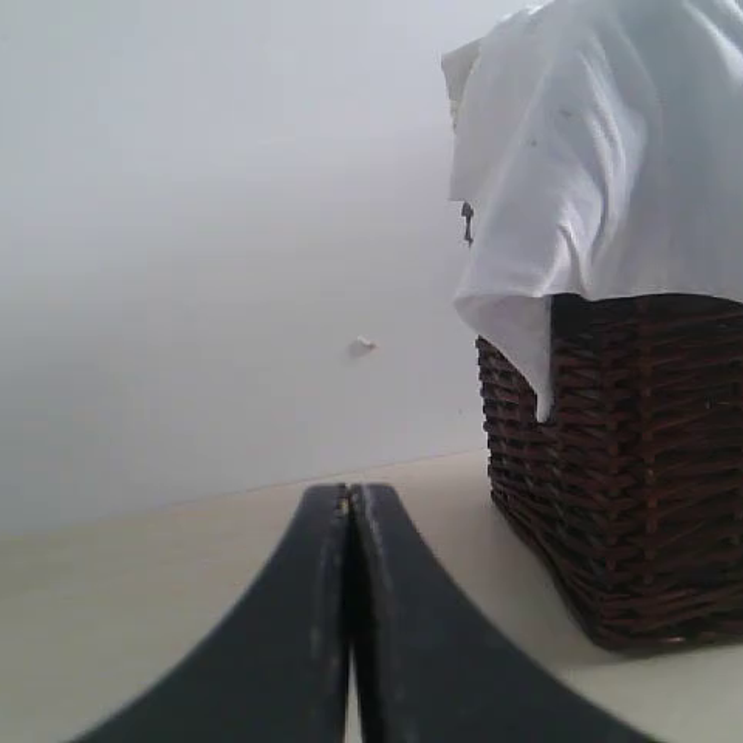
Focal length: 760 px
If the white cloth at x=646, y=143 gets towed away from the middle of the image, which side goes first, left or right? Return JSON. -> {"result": "right"}
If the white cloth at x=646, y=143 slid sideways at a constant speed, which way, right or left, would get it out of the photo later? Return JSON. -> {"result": "left"}
